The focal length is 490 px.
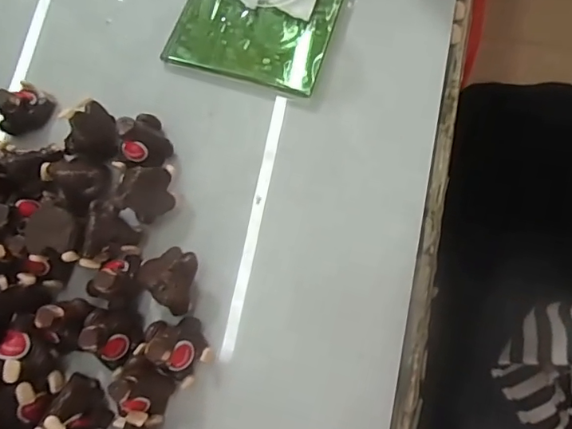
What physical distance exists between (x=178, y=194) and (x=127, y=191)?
2.3cm

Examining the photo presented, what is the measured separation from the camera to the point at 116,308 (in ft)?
0.597

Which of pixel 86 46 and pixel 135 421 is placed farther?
pixel 86 46

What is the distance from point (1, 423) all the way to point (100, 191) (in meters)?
0.090

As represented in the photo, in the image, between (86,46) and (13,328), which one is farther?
(86,46)

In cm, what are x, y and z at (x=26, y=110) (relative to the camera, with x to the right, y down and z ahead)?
(-10.9, -4.4, 20.5)

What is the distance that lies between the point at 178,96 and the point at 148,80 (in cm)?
1.6

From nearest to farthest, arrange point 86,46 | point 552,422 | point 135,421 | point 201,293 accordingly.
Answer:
point 135,421 → point 201,293 → point 86,46 → point 552,422

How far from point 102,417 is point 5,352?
0.136 ft

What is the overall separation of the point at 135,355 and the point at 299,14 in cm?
15.3

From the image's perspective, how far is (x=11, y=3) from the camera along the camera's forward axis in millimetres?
232

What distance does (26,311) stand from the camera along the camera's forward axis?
0.183m

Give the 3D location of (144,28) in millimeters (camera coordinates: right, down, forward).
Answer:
(-64, -84, 221)

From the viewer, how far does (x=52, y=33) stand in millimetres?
226

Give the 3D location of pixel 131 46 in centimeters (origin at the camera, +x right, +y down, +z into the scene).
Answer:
(-7.0, -7.6, 22.1)

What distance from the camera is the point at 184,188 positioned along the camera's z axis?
0.667 ft

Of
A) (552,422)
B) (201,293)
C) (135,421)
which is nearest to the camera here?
(135,421)

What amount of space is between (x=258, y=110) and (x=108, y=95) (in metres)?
0.067

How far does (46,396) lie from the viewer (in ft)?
0.579

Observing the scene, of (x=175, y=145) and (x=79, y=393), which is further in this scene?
(x=175, y=145)

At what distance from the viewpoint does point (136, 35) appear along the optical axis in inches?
8.72

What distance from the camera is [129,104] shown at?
0.215m

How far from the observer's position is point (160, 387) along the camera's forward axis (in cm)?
17.7
